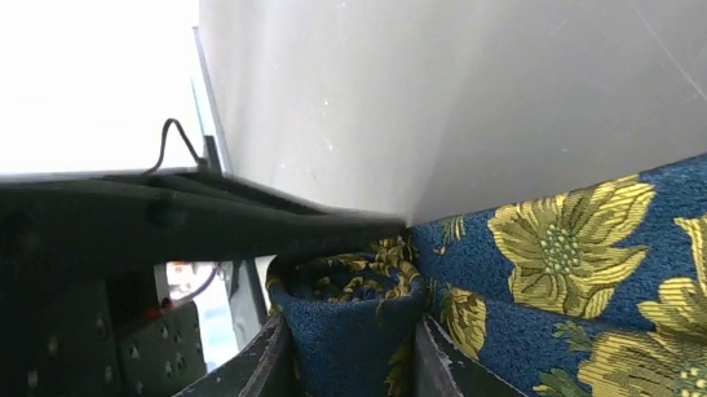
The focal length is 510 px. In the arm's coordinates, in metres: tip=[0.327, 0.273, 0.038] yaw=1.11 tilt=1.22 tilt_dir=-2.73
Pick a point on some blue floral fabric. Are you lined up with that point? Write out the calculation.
Blue floral fabric: pixel (624, 298)
Where the gripper would land if it went straight down: (358, 322)
Offset right in the image ~ 0.071 m
Offset up in the image ~ 0.025 m
Image right, in the arm's axes = (cos(yaw), sin(yaw)) = (cos(1.11), sin(1.11)) = (0.445, 0.896)
Image up, in the arm's axes = (-sin(yaw), cos(yaw)) = (-0.896, 0.445)
Move = offset right * image right + offset up * image up = 0.071 * (0.445, 0.896) + 0.025 * (-0.896, 0.445) = (0.009, 0.075) m
New position = tip + move = (0.327, 0.273) + (0.009, 0.075) = (0.336, 0.348) m
Distance to move = sqrt(0.009**2 + 0.075**2) = 0.076 m
Lined up (within 0.02 m)? 0.076 >= 0.02, so no
